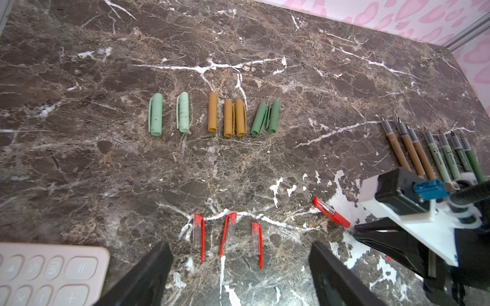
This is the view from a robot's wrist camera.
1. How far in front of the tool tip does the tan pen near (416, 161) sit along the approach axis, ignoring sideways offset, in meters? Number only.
0.244
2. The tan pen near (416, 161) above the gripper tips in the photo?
yes
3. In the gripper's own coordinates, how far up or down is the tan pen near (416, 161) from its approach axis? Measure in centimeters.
down 8.6
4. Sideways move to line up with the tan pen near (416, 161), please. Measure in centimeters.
right 36.4
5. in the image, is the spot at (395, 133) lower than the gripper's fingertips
no
